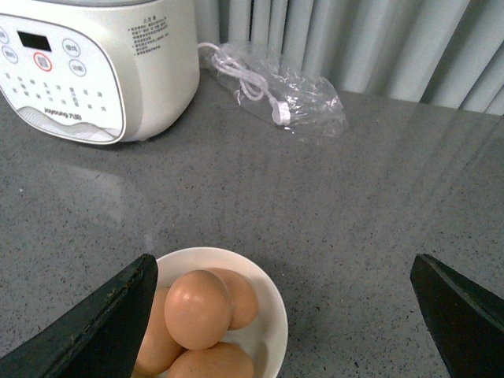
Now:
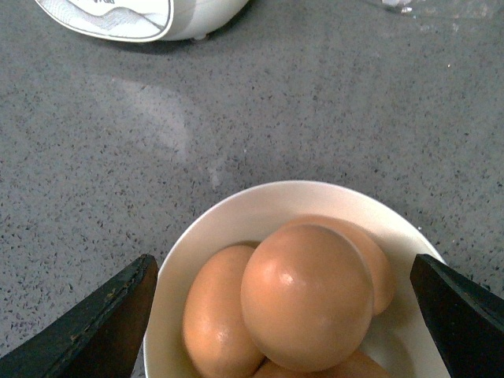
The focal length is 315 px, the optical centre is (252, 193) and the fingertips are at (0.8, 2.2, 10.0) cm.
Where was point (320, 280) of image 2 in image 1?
[202, 296]
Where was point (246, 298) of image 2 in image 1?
[166, 311]
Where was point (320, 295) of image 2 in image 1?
[201, 304]
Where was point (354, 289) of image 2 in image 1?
[219, 301]
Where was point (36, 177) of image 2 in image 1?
[7, 246]
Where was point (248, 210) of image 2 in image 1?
[172, 266]
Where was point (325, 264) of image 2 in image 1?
[205, 289]
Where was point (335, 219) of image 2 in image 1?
[226, 270]
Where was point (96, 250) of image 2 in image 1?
[59, 300]
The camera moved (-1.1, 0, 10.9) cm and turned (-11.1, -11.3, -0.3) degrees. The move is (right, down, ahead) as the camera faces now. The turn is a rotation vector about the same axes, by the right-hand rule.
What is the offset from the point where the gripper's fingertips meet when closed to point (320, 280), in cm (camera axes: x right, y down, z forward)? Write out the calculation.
Match in image 1: (202, 296)
Lens distortion: small
With the camera's turn undone = (202, 296) rotated by (11.1, 11.3, 0.3) degrees = (265, 231)
Parallax in x = 265 - 320 = -55 px
Pixels from centre = 265 - 252 = 13 px
Depth = (focal length * move right - pixels from centre * move ahead) / parallax = (315 * (-1.1) - 13 * 10.9) / (-55) = (-346.5 - 141.7) / (-55) = -488.2 / (-55) = 8.9 cm
Right of the camera = (x - centre x) * depth / focal length = (320 - 252) * 8.9 / 315 = 1.9 cm
Down from the camera = (y - centre y) * depth / focal length = (280 - 193) * 8.9 / 315 = 2.5 cm
Offset = (right, down, depth) - fingertips = (1.9, 2.5, 8.9) - (0.8, 2.2, 10.0) = (1.1, 0.3, -1.1) cm
Would the fingertips close on that exact spot? yes
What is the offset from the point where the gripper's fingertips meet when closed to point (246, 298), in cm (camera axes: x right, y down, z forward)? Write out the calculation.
Match in image 1: (166, 311)
Lens distortion: small
With the camera's turn undone = (166, 311) rotated by (11.1, 11.3, 0.3) degrees = (232, 242)
Parallax in y = 242 - 298 = -56 px
Pixels from centre = 242 - 193 = 49 px
Depth = (focal length * move down - pixels from centre * move ahead) / parallax = (315 * 0 - 49 * 10.9) / (-56) = (0 - 534.1) / (-56) = -534.1 / (-56) = 9.5 cm
Right of the camera = (x - centre x) * depth / focal length = (246 - 252) * 9.5 / 315 = -0.2 cm
Down from the camera = (y - centre y) * depth / focal length = (298 - 193) * 9.5 / 315 = 3.2 cm
Offset = (right, down, depth) - fingertips = (-0.2, 3.2, 9.5) - (0.8, 2.2, 10.0) = (-1.0, 1.0, -0.5) cm
Would the fingertips close on that exact spot? yes
